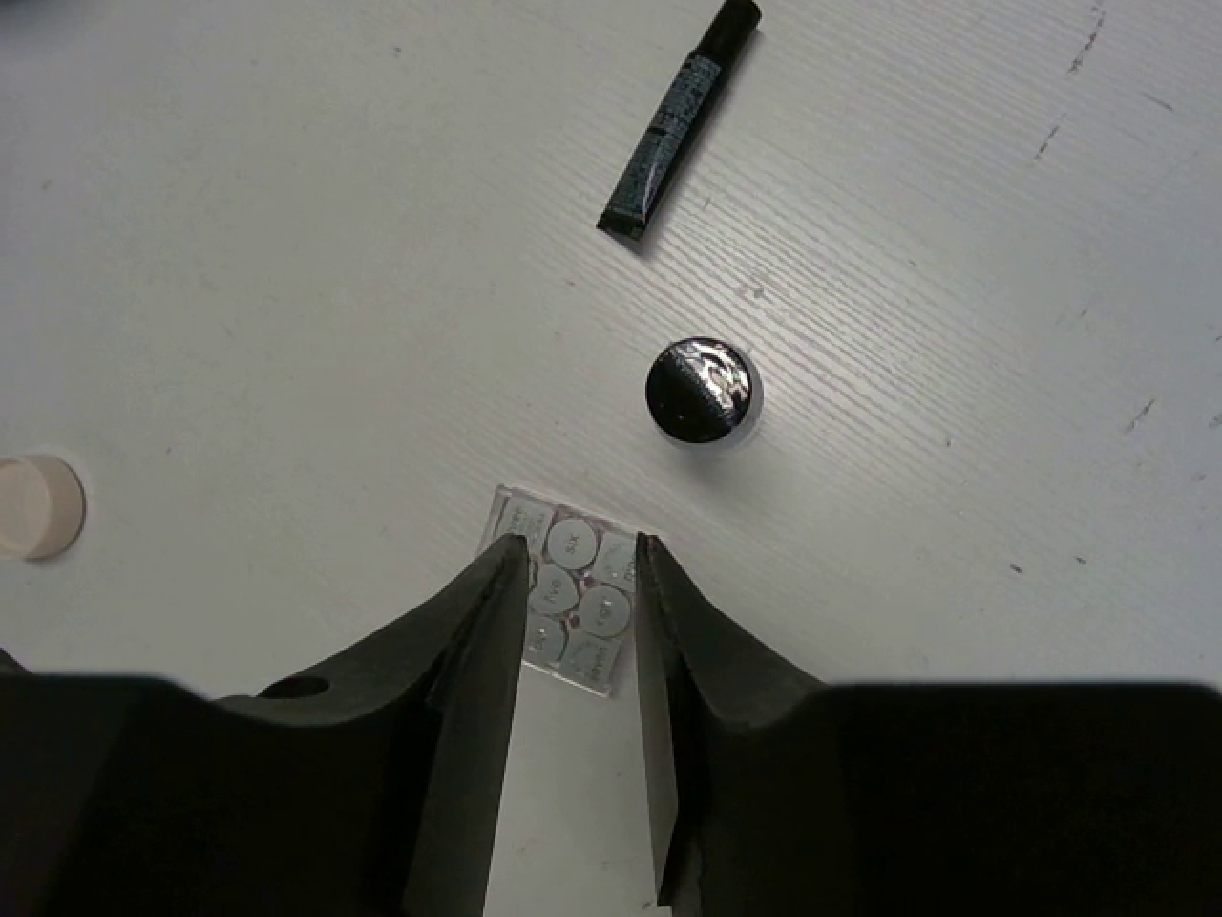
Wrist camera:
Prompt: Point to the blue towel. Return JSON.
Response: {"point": null}

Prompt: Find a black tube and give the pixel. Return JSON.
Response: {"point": [674, 119]}

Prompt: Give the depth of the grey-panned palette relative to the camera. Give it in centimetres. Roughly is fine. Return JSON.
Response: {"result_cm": 30}

